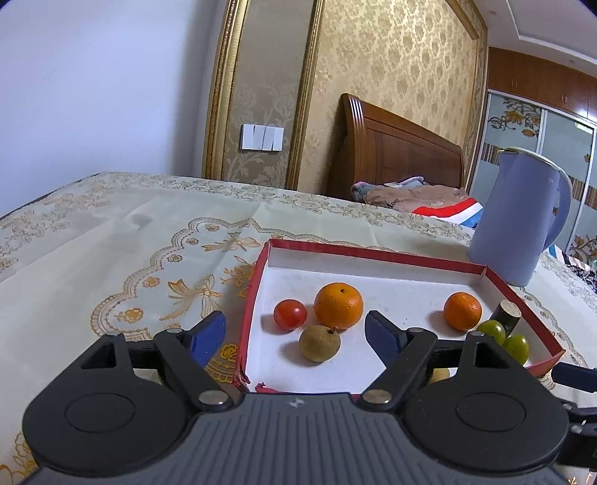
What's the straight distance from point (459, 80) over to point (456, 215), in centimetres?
They're about 156.1 centimetres apart.
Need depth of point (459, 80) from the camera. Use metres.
Approximately 1.852 metres.
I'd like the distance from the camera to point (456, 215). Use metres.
Approximately 1.307 metres.
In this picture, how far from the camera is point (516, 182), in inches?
Roughly 14.0 inches.
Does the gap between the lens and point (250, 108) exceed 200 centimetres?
no
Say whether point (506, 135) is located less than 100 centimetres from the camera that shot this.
no
